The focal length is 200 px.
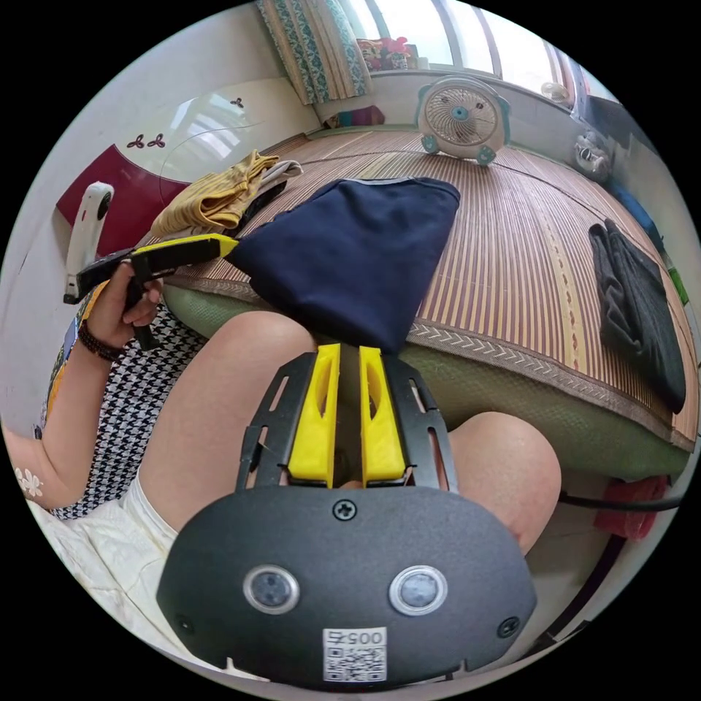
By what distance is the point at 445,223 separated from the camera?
294 millimetres

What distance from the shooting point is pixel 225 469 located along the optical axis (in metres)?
0.154

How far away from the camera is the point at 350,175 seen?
46.5cm

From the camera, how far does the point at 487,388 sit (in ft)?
0.690

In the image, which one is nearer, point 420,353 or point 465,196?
point 420,353

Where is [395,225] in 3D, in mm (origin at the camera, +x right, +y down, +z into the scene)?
(68, -206, 287)

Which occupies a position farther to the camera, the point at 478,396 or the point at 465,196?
the point at 465,196

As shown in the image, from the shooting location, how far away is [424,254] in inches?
10.72

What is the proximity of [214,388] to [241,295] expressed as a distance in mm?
237

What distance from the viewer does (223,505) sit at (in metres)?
0.042

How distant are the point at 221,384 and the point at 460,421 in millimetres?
280

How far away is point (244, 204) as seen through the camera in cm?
40.4

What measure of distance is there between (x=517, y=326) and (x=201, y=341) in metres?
0.786

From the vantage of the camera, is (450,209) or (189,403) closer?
(189,403)

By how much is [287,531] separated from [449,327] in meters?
0.254

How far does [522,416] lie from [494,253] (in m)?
0.252

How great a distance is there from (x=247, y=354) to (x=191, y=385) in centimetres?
7.6

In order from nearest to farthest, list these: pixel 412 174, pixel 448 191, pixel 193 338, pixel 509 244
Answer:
pixel 509 244, pixel 448 191, pixel 412 174, pixel 193 338

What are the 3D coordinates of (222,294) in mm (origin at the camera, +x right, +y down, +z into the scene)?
(-273, -126, 366)

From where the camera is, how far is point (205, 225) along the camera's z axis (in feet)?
1.171

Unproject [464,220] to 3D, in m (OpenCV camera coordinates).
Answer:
(0.213, -0.258, 0.309)

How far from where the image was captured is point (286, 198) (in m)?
0.486

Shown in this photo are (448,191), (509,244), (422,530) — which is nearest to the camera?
(422,530)
